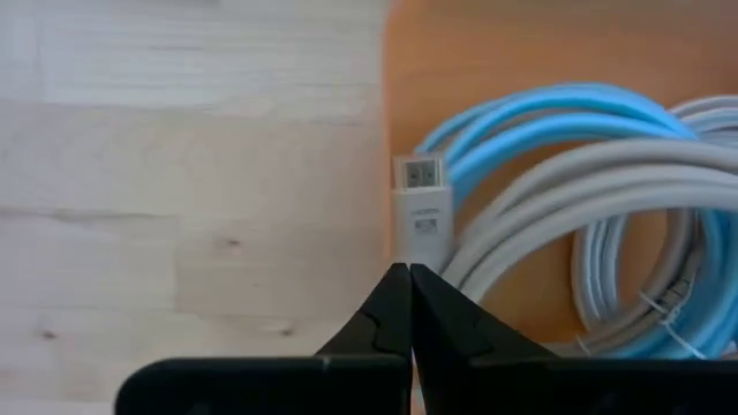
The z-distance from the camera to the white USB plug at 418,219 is 5 in.
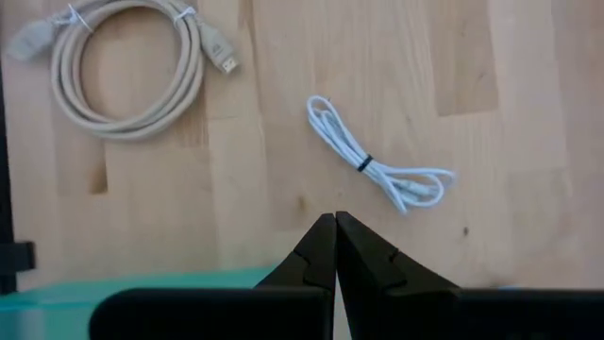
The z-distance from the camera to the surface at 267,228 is 10 in.
